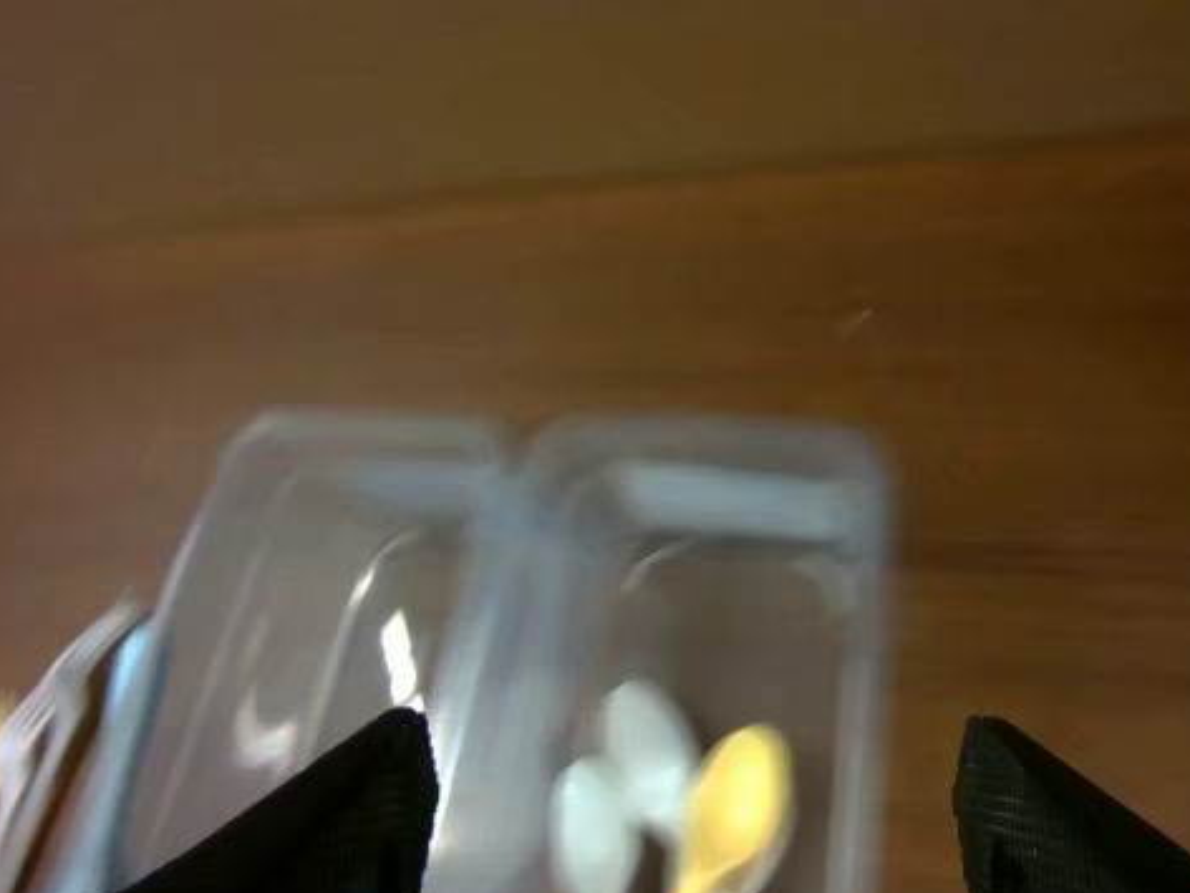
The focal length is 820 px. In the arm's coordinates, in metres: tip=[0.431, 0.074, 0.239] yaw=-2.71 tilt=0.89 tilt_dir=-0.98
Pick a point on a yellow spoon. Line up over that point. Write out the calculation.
Yellow spoon: pixel (737, 818)
Spot straight below the gripper: (820, 815)
Offset right in the image ≈ -0.029 m
Offset up in the image ≈ -0.002 m
Image right, in the arm's axes = (cos(yaw), sin(yaw)) = (cos(-2.71), sin(-2.71)) = (-0.908, -0.418)
Image up, in the arm's axes = (-sin(yaw), cos(yaw)) = (0.418, -0.908)
Move = offset right × image right + offset up × image up = -0.029 × (-0.908, -0.418) + (-0.002) × (0.418, -0.908) = (0.025, 0.014) m
Target = tip + move = (0.431, 0.074) + (0.025, 0.014) = (0.456, 0.088) m
Distance to move = √(0.025² + 0.014²) = 0.029 m
Already lined up (within 0.02 m)? 0.029 ≥ 0.02, so no
